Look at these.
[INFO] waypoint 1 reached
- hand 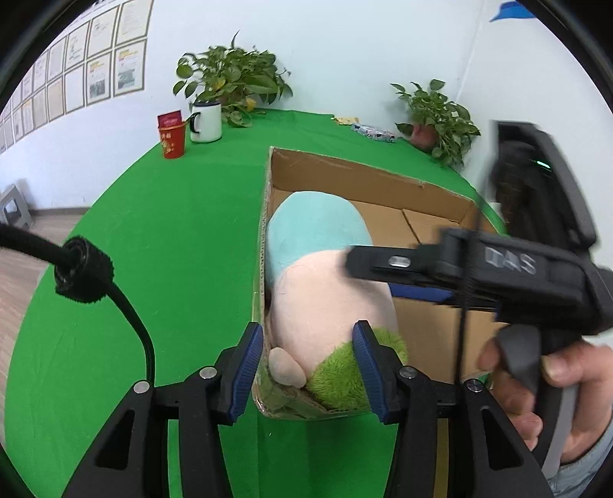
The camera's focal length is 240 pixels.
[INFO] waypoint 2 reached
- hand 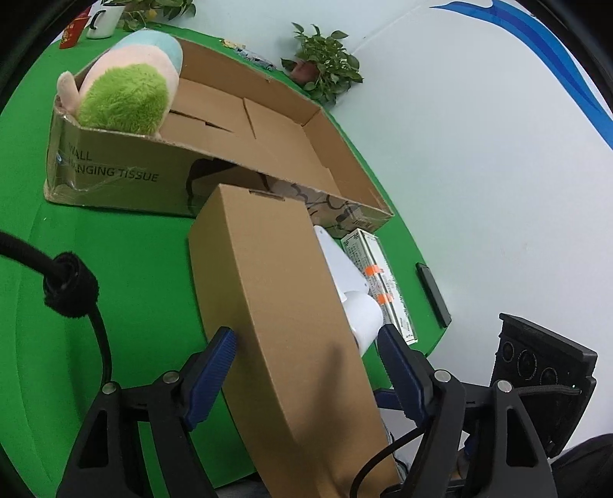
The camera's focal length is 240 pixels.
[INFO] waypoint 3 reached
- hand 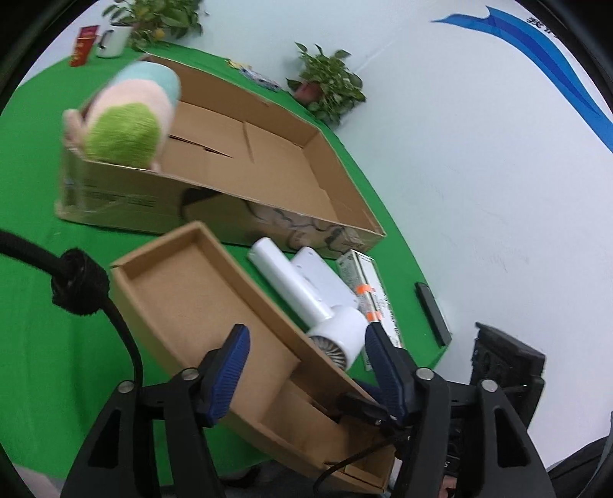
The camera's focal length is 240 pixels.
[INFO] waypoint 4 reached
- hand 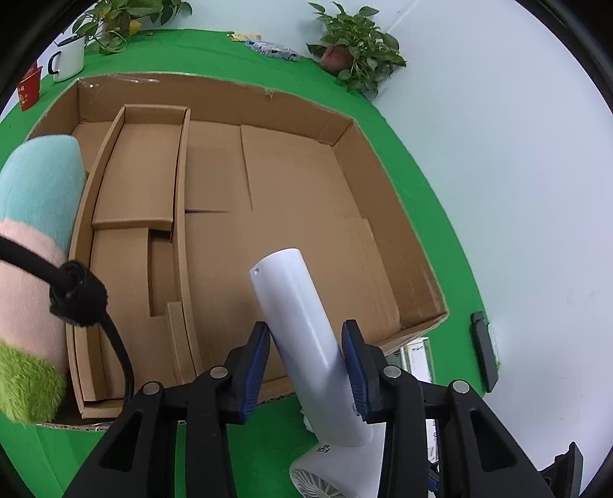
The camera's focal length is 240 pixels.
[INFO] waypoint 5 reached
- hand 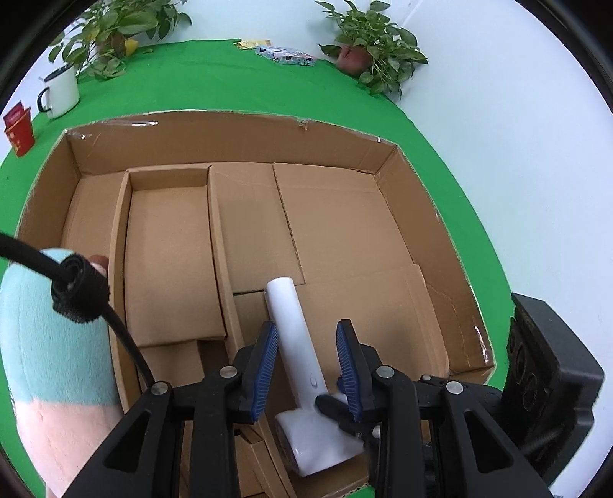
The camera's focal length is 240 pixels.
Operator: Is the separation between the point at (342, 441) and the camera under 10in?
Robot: yes
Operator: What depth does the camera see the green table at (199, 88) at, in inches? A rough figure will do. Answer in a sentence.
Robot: In camera coordinates, the green table at (199, 88) has a depth of 14in.
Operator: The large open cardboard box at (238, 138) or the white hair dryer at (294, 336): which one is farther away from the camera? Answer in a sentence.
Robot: Of the large open cardboard box at (238, 138) and the white hair dryer at (294, 336), the one sitting further away is the large open cardboard box.
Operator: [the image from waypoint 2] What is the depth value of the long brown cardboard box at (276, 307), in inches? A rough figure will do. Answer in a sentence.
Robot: The camera's distance to the long brown cardboard box at (276, 307) comes out to 5in.
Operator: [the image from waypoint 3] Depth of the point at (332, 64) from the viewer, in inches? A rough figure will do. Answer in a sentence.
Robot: Along the camera's viewing axis, the point at (332, 64) is 33in out.
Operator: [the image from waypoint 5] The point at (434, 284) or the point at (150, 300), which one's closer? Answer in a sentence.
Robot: Out of the point at (150, 300) and the point at (434, 284), closest to the camera is the point at (150, 300).
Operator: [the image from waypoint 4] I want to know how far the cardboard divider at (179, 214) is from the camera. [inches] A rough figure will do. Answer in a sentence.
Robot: The camera sees the cardboard divider at (179, 214) at a depth of 6in.
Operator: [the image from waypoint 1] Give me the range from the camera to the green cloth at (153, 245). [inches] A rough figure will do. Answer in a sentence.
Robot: Seen from the camera, the green cloth at (153, 245) lies at a depth of 11in.
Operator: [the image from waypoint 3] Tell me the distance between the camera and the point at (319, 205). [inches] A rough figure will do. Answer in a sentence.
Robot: Along the camera's viewing axis, the point at (319, 205) is 17in out.
